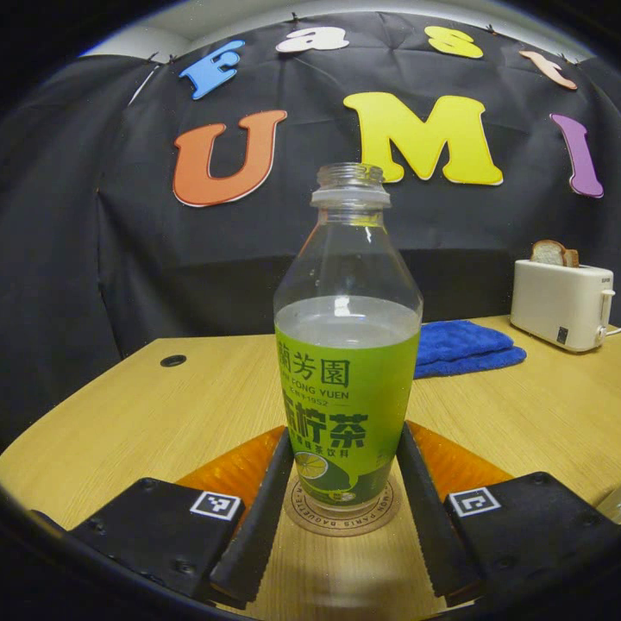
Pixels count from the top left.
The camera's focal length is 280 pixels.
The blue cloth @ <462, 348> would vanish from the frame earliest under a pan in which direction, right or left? left
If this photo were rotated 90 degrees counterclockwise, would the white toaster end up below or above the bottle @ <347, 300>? above
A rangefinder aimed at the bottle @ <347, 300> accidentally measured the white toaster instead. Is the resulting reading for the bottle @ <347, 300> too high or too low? too high
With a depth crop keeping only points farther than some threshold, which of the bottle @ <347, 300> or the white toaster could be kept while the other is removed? the white toaster
